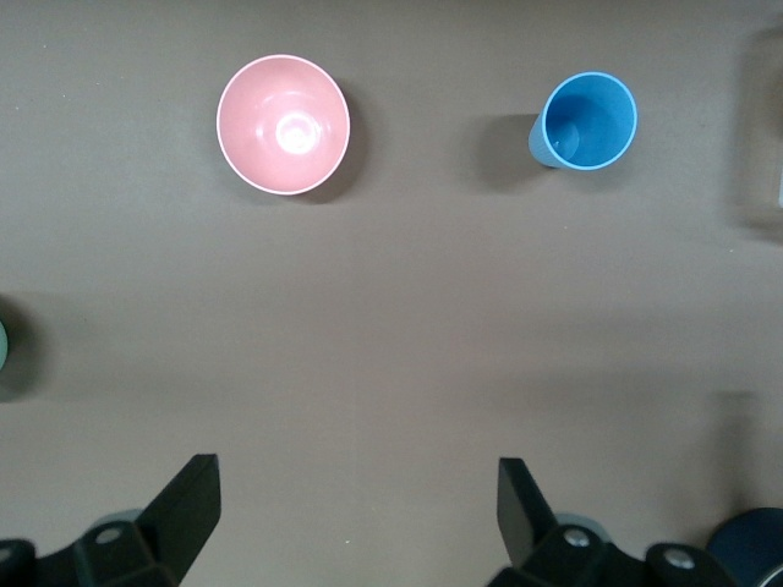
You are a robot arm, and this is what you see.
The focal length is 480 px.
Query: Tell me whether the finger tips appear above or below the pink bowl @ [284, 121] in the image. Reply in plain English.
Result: The finger tips appear below the pink bowl @ [284, 121] in the image.
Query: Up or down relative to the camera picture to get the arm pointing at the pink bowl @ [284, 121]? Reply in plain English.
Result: Direction: up.
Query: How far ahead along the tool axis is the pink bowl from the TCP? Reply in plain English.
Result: The pink bowl: 37.9 cm.
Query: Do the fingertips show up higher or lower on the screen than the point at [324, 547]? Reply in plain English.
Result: In the 2D image, the fingertips appear higher than the point at [324, 547].
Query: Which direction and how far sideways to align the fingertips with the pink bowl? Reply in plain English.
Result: I'd say 10.6 cm to the left.
